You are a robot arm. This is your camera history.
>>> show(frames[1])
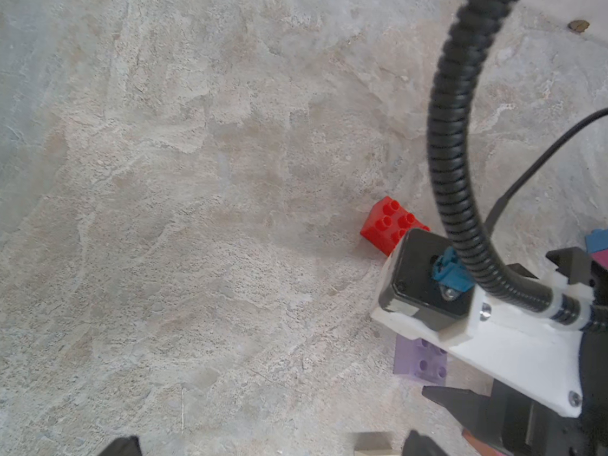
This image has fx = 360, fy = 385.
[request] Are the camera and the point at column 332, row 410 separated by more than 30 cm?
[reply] nope
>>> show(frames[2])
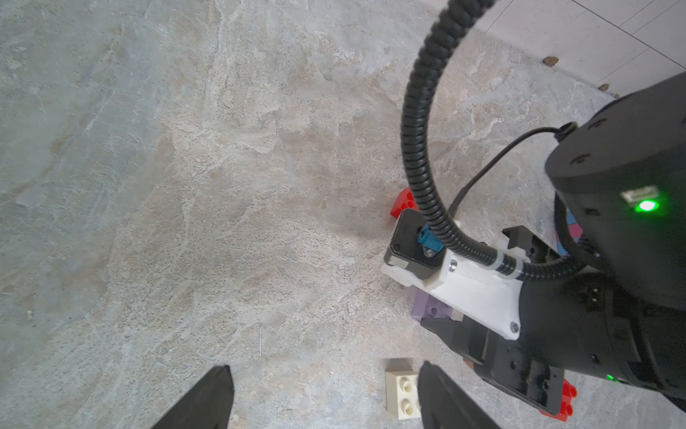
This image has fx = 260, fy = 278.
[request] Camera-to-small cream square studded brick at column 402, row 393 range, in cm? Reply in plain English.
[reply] Looks like 21.6 cm.
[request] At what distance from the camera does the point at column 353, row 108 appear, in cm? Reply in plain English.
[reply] About 30.8 cm.
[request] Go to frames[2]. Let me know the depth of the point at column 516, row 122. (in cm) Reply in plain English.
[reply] Roughly 42.1 cm from the viewpoint.
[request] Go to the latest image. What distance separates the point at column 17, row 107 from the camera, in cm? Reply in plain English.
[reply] Looks like 18.4 cm.
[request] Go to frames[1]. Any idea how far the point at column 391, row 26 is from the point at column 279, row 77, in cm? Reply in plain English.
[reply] I'd say 15.1 cm.
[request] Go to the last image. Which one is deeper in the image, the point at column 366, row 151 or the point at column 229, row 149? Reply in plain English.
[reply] The point at column 366, row 151 is more distant.
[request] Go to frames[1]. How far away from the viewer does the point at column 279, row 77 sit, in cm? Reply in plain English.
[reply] Somewhere near 30.8 cm.
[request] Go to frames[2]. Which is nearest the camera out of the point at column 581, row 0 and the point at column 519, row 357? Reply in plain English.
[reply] Looks like the point at column 519, row 357.
